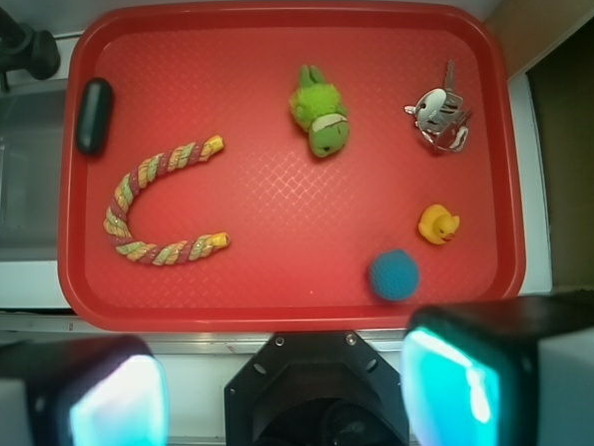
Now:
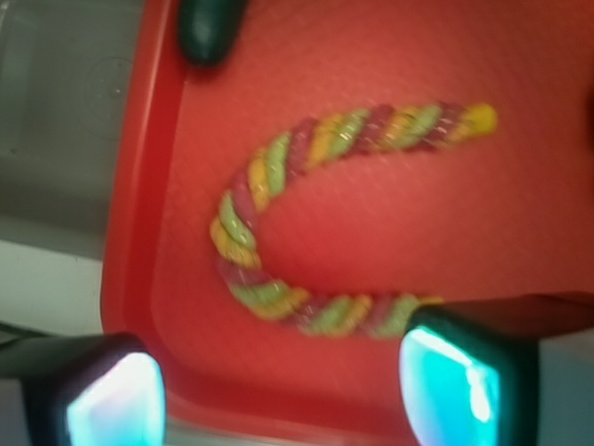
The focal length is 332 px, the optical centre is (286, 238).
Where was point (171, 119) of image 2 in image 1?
[83, 182]
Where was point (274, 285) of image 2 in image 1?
[136, 242]
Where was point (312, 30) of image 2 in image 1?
[138, 128]
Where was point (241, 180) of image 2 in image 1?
[112, 198]
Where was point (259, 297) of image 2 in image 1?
[128, 248]
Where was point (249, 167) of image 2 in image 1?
[114, 192]
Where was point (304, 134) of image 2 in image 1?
[134, 171]
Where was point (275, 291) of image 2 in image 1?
[137, 245]
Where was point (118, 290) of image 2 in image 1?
[65, 263]
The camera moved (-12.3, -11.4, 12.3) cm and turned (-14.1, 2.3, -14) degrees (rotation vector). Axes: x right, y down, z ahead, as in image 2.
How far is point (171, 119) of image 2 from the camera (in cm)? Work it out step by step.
Match in image 1: (83, 182)
Lens distortion: too large to triangulate
Depth by eye ≈ 13.8 cm
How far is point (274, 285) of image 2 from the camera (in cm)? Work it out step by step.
Match in image 1: (136, 242)
Lens distortion: small
With the camera's turn undone = (136, 242) rotated by (14.1, -2.3, 14) degrees = (127, 118)
Disparity in y = 118 - 285 = -167 px
Pixels from centre = 118 - 238 = -120 px
Depth = (focal length · move down - pixels from centre · move ahead) / disparity = (332 · (-11.4) - (-120) · 12.3) / (-167) = (-3784.8 - (-1476)) / (-167) = -2308.8 / (-167) = 13.8 cm
